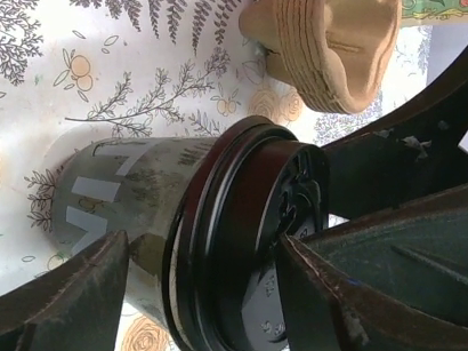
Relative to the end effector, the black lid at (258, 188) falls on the right.
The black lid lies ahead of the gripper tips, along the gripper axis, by 1.1 centimetres.
